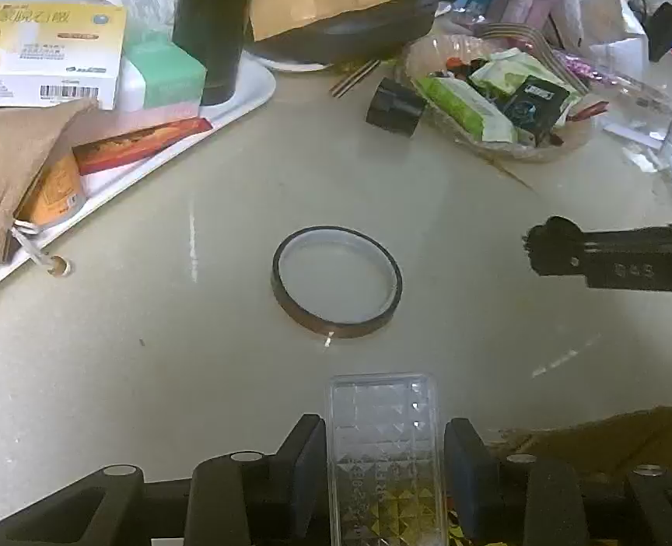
what is distance of the spot at (420, 355) to the camera Answer: 360 mm
So how far away from us is the counter located at (159, 325) in this picture? Answer: 333 mm
Say which is nearer to the lens: the spot at (461, 26) or the spot at (47, 39). Answer: the spot at (47, 39)
Judging by depth only, is the spot at (15, 86) nearer to the viewer than the spot at (671, 50)? Answer: yes
What depth does the camera see the spot at (267, 272) at? Answer: 380 mm
Estimate depth: the spot at (199, 131). Answer: 437 mm
Distance, the spot at (15, 86) to the spot at (199, 131)? Answer: 154 mm
Report the point-to-point distance between the spot at (47, 39) and the counter located at (159, 325). Answer: 218 mm
